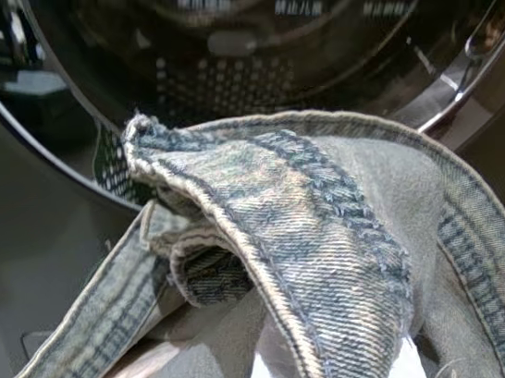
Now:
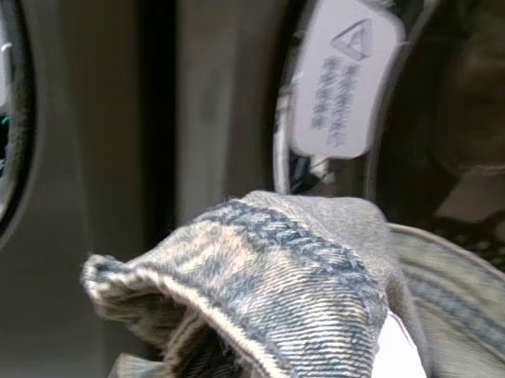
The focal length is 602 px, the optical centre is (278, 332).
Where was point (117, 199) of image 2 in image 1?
out of view
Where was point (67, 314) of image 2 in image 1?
out of view
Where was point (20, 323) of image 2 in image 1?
out of view
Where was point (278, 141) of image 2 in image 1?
out of view
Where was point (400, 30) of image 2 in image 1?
out of view
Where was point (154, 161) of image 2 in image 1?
out of view
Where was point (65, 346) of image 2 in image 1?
out of view
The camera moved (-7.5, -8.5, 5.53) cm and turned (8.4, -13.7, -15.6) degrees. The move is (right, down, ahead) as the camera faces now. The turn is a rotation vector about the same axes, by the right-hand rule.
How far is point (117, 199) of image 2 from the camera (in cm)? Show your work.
Same point in image 1: out of view, so can't triangulate
Depth ≈ 48.4 cm
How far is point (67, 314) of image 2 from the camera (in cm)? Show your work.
Same point in image 1: out of view, so can't triangulate
Depth ≈ 56.2 cm
